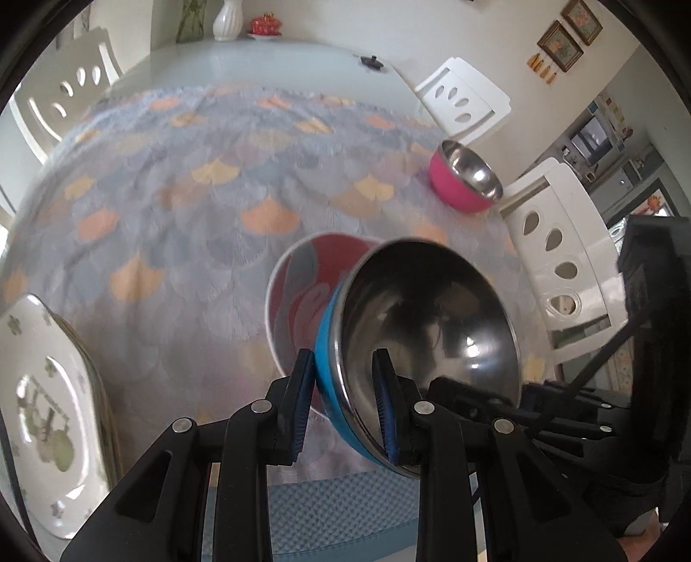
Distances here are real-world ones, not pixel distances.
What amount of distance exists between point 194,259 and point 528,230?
562mm

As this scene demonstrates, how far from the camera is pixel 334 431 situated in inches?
7.41

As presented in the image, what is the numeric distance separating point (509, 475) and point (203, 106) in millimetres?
492

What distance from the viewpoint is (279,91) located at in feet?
1.22

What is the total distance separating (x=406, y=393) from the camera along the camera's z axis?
8.9cm

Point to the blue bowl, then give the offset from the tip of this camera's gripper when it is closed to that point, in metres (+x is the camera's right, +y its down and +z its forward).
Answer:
(414, 346), offset (0.047, 0.003, 0.036)

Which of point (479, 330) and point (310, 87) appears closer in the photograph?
point (479, 330)

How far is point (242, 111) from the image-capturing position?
316mm

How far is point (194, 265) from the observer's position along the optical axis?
0.21m

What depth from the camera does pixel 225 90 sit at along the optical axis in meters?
0.33

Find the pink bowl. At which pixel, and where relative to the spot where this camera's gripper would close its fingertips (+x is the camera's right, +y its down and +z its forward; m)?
[302,276], offset (-0.024, -0.042, 0.029)

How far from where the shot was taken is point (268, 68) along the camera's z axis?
0.42 m

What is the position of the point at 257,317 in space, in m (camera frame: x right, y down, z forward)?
(-0.069, 0.024, 0.207)

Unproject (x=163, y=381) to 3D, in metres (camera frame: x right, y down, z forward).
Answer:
(-0.136, 0.071, 0.160)

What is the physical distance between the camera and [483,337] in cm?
14.8

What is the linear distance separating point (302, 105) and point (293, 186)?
21.8 centimetres

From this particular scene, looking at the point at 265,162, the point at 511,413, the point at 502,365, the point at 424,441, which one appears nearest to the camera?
the point at 424,441

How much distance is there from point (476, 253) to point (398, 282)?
0.808 ft

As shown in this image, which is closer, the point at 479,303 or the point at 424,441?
the point at 424,441
